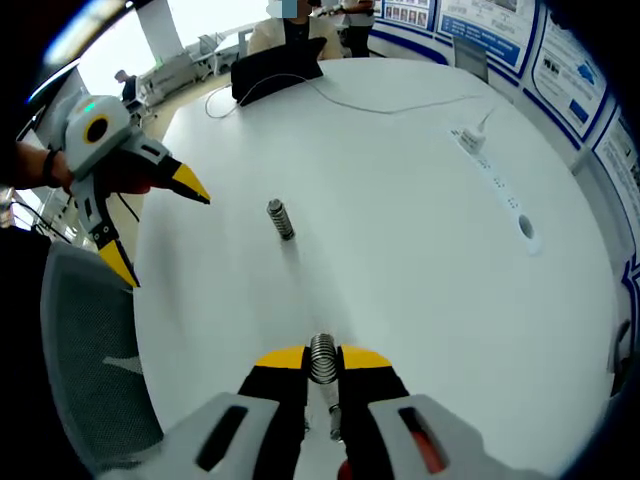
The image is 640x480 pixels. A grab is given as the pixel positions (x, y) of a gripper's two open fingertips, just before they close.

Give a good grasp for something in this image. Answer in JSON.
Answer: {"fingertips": [[265, 230], [299, 215]]}

